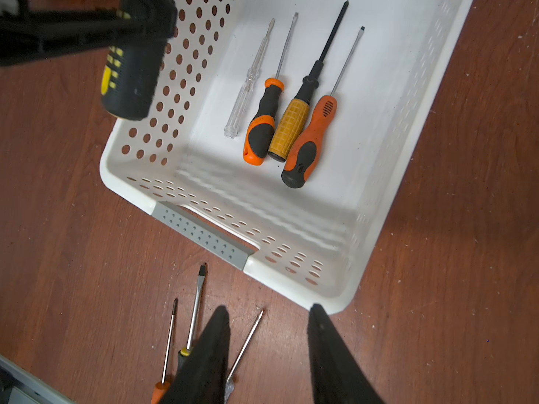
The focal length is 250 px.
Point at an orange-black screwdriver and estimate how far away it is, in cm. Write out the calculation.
Position in the image: (261, 127)
Opposite edges: (250, 163), (298, 15)
Size in the image = sqrt((298 - 250)**2 + (163 - 15)**2) = 156 px
True size ~ 15.5 cm
Depth = focal length * true size / size in the image = 250 * 15.5 / 156 = 24.8 cm
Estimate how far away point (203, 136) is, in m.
0.27
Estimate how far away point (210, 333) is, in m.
0.07
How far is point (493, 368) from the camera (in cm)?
18.4
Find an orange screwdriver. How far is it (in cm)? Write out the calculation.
Position in the image: (303, 156)
Opposite edges: (289, 187), (363, 27)
Size in the image = sqrt((363 - 289)**2 + (187 - 27)**2) = 176 px
True size ~ 16.2 cm
Depth = focal length * true size / size in the image = 250 * 16.2 / 176 = 23.0 cm
